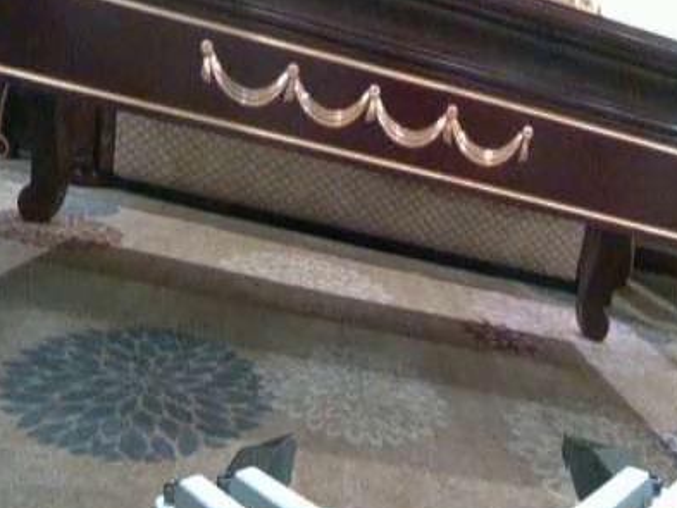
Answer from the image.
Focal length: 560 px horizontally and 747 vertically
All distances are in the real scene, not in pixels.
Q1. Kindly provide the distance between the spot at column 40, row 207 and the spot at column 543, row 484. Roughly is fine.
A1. 1.27 m

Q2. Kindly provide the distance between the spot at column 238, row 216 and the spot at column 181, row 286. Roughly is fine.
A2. 0.70 m

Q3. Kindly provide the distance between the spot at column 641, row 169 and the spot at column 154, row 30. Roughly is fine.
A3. 0.68 m

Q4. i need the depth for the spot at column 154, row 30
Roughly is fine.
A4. 0.74 m

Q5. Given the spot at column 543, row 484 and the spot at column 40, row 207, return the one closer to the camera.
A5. the spot at column 543, row 484

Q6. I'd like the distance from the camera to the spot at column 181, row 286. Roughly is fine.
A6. 1.25 m

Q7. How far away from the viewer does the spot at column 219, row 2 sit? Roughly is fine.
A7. 0.74 m

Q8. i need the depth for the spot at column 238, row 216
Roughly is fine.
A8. 1.94 m

